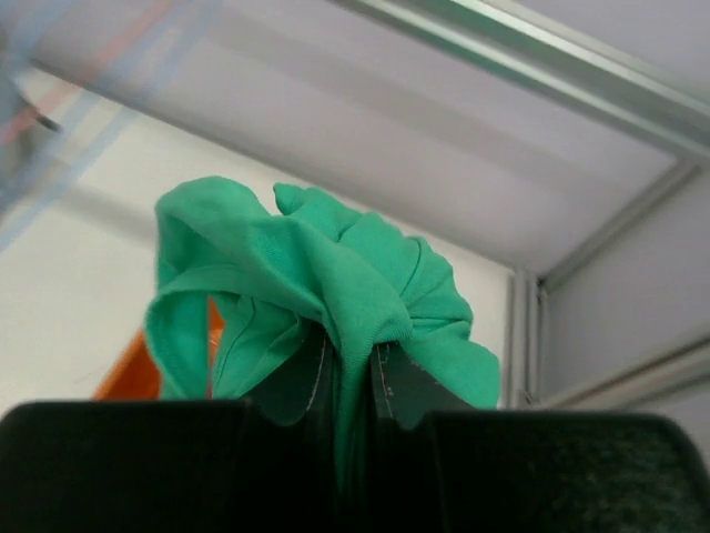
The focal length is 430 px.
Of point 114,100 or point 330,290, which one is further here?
point 114,100

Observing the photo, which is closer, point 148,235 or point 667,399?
point 667,399

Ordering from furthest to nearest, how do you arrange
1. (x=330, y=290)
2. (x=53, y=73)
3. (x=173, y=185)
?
(x=53, y=73) > (x=173, y=185) > (x=330, y=290)

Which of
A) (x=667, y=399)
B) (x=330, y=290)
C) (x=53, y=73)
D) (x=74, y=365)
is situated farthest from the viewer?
(x=53, y=73)

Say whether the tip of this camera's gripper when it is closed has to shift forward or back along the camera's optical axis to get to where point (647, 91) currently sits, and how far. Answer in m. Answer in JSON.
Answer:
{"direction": "forward", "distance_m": 0.096}

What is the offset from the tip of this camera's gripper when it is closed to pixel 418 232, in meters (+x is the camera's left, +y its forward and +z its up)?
(-0.125, 0.709, 0.096)

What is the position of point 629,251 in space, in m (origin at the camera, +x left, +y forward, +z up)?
(-0.438, 0.688, 0.033)

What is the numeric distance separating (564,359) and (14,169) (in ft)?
2.935

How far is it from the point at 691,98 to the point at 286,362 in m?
0.284

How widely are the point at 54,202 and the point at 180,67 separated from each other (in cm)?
30.9

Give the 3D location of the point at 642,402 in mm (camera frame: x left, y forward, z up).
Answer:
(-297, 444, -135)

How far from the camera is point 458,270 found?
824mm

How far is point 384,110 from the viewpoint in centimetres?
71.1

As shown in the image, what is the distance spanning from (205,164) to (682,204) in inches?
30.33

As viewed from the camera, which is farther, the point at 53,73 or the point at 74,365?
the point at 53,73

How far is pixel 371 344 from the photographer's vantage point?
0.106 metres

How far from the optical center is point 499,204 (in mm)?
785

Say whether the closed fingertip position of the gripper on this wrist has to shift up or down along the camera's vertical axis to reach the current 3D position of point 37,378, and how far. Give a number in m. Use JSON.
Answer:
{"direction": "down", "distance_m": 0.113}

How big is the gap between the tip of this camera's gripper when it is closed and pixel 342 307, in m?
0.046

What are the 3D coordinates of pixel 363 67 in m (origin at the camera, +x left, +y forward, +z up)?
(-0.011, 0.668, 0.317)

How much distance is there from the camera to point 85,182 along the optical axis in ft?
2.298

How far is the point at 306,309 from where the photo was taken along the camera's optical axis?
11.1 centimetres

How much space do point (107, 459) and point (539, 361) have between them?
0.795 m

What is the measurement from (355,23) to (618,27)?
341 millimetres

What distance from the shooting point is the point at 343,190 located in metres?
0.858

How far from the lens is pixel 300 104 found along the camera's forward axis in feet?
2.441

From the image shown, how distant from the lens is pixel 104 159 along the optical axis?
0.736m
